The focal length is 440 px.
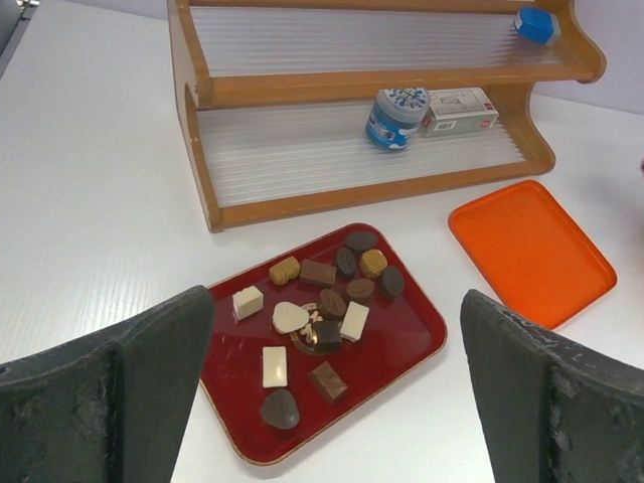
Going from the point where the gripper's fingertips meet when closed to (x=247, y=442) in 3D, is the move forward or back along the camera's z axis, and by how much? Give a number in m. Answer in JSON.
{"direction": "forward", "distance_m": 0.220}

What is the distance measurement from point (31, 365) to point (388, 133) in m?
0.504

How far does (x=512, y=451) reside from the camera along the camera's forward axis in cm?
9.7

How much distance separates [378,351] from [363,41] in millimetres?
322

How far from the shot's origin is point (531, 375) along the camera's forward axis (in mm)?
87

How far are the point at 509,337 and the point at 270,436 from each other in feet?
1.061

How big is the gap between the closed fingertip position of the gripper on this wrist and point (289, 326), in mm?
277

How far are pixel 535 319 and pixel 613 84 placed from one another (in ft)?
1.671

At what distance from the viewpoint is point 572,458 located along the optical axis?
71 mm

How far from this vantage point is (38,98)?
514 mm

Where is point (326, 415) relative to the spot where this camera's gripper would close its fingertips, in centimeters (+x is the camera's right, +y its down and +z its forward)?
(0.0, 14.0, 24.4)

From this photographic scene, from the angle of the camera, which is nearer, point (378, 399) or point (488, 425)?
point (488, 425)

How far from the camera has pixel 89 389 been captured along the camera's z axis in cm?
8.2

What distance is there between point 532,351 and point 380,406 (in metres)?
0.352

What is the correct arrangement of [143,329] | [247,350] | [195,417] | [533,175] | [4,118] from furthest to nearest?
[533,175] → [4,118] → [247,350] → [195,417] → [143,329]

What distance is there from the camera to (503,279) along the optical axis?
0.516 metres

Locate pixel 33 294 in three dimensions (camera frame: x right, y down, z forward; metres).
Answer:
(-0.257, 0.047, 0.404)

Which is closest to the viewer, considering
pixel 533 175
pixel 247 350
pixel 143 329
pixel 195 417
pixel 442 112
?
pixel 143 329

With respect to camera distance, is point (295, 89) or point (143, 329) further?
point (295, 89)

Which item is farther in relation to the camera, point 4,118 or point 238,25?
point 4,118

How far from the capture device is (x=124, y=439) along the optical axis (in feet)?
0.310

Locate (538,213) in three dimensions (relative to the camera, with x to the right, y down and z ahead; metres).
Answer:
(0.303, -0.039, 0.584)

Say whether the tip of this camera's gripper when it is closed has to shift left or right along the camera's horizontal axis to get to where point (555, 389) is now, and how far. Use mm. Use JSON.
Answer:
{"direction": "right", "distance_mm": 38}

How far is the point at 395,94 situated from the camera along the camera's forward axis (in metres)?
0.516

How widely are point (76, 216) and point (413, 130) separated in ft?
1.273

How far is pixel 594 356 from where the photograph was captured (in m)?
0.084

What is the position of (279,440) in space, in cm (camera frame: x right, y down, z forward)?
(-3.6, 17.1, 37.5)
